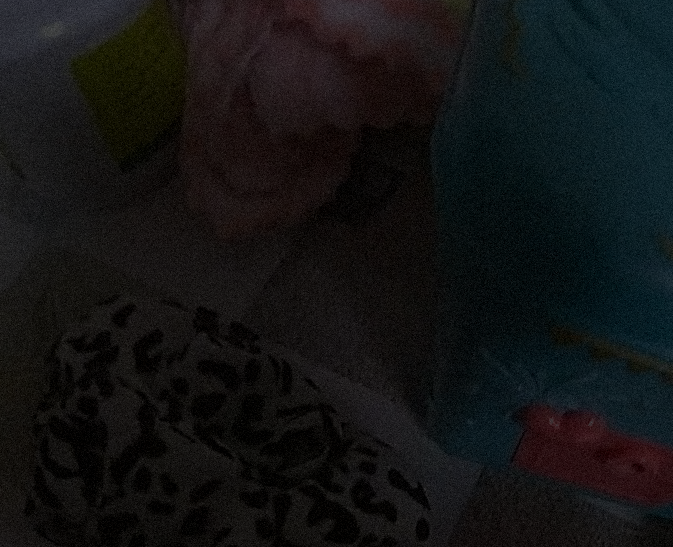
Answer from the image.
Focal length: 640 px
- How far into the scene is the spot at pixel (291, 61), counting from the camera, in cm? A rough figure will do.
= 15
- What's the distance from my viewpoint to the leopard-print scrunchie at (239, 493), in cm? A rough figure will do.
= 9
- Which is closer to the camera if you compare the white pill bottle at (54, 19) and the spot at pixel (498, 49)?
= spot at pixel (498, 49)
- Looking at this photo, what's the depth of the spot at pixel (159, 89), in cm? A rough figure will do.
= 15
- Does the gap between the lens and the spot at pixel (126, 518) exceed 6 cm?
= yes
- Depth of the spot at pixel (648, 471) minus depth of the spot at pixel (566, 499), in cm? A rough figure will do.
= -3
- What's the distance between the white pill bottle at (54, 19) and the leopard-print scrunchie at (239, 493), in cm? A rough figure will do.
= 10
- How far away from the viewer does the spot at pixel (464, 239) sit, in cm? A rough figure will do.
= 7
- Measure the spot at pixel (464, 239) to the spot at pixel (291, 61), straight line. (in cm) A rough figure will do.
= 10
